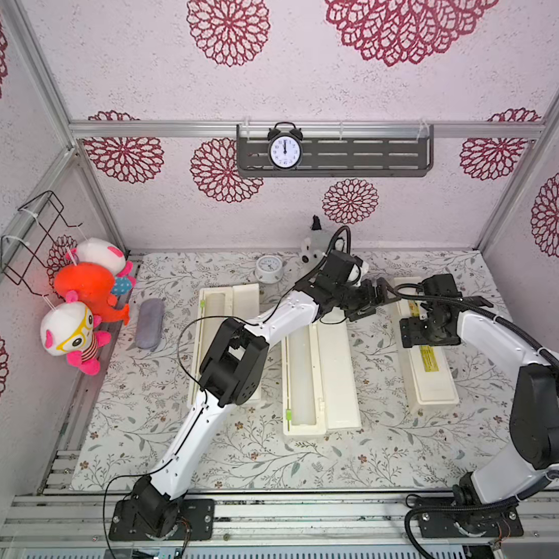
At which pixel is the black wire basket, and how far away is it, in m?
(26, 246), 0.765 m
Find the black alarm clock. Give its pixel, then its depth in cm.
(285, 147), 91.5 cm
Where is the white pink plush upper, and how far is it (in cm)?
(92, 249), 95.9 cm
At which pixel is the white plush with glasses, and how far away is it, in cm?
(67, 329), 81.3 cm
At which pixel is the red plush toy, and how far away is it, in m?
(91, 283), 0.888 m
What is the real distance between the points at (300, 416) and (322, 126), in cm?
69.1
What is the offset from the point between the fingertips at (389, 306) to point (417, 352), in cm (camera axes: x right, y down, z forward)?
4.8, 10.5, -6.8
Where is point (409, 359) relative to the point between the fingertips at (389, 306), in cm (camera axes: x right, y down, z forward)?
3.0, 12.2, -6.6
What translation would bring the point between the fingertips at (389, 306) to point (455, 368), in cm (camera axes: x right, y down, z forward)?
17.6, 16.2, 2.1
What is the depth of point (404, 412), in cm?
90.0
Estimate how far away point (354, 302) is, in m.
0.881
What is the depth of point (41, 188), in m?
0.854
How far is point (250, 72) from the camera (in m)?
0.859
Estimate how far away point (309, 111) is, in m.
0.932
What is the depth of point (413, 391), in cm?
85.1
